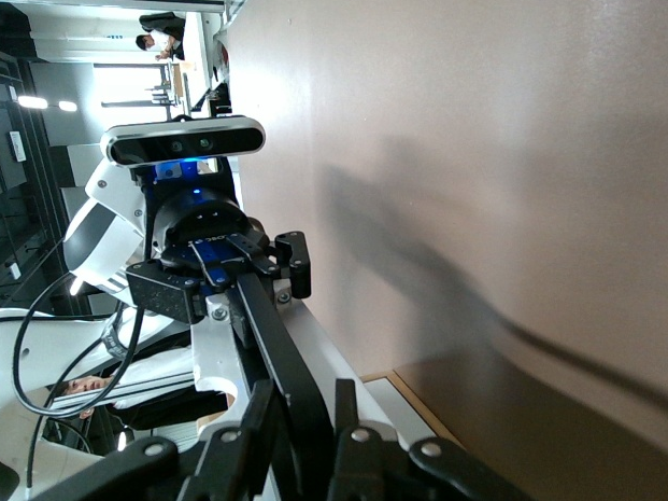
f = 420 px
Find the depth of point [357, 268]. 51.6 cm
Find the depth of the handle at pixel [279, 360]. 16.8 cm
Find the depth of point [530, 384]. 26.3 cm
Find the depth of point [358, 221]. 49.0 cm
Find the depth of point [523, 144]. 24.1 cm
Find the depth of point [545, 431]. 25.6 cm
